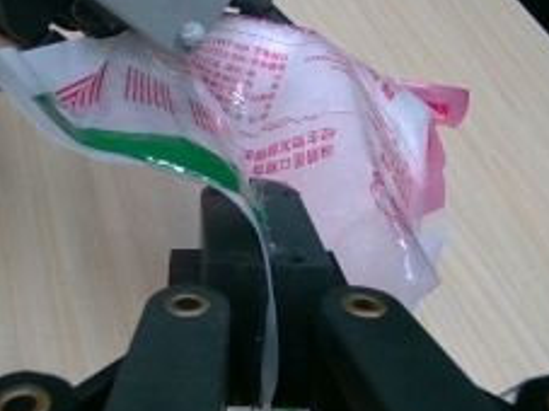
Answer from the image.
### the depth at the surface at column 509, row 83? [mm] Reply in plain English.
It's 479 millimeters away.

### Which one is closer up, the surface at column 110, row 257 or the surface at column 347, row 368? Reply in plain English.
The surface at column 347, row 368 is nearer the lens.

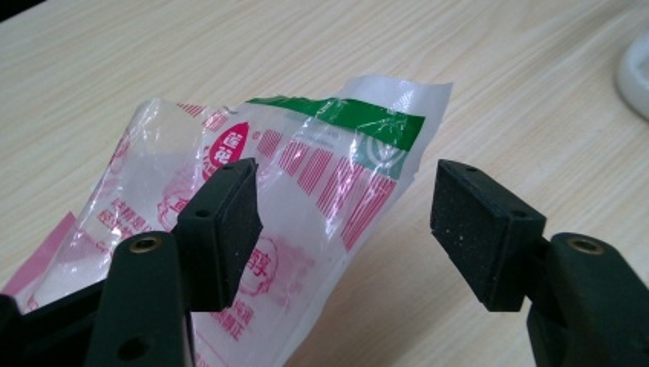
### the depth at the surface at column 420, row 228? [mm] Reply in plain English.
It's 164 millimeters away.

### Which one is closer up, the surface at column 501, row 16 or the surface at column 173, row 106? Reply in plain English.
The surface at column 173, row 106 is nearer the lens.

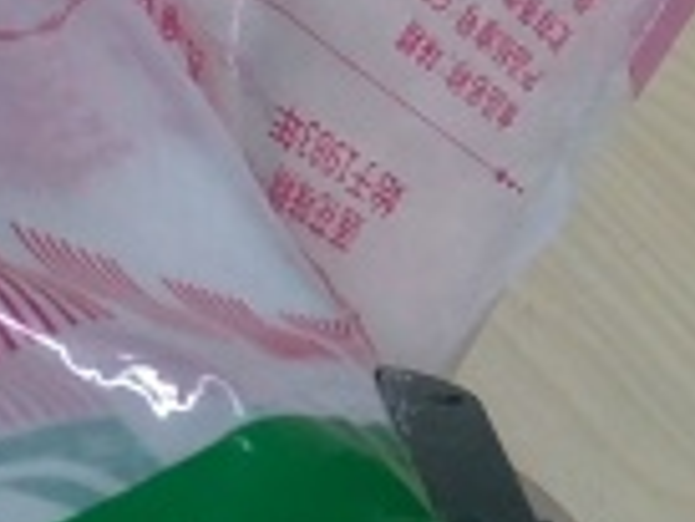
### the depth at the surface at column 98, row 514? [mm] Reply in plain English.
It's 72 millimeters away.

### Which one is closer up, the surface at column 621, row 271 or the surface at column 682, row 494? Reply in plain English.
The surface at column 682, row 494 is nearer the lens.

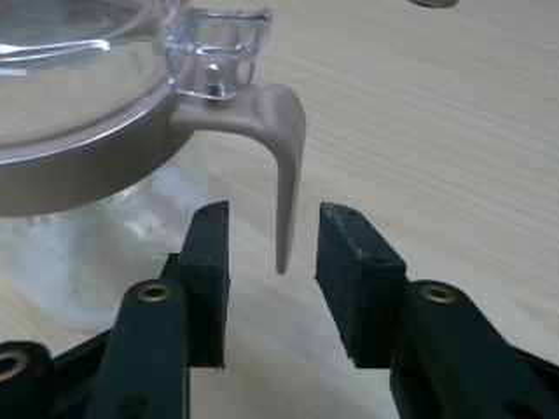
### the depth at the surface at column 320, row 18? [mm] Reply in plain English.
It's 290 millimeters away.

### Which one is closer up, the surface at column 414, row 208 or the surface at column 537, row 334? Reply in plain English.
The surface at column 537, row 334 is nearer the lens.

